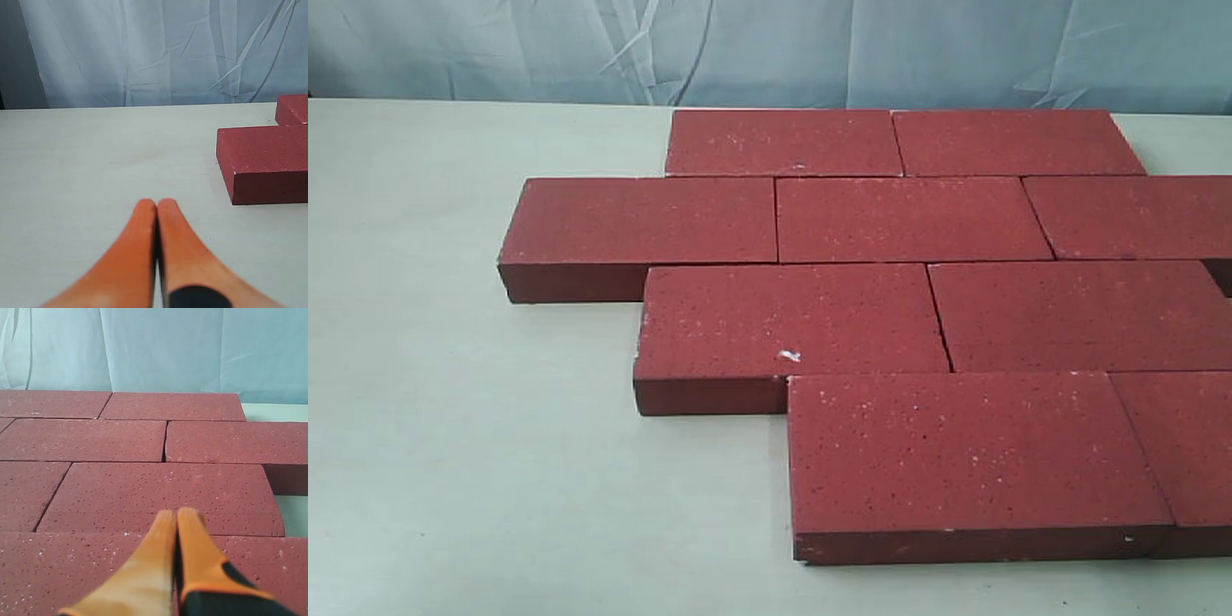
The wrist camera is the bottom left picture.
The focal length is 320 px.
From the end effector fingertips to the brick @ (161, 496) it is 22.4 centimetres.
